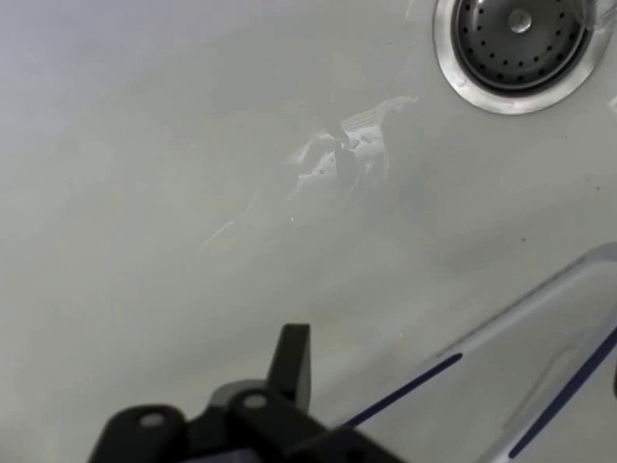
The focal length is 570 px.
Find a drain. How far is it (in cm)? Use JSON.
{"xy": [517, 52], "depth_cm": 37.2}
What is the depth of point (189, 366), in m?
0.51
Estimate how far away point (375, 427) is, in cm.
45.3
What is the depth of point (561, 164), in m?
0.41
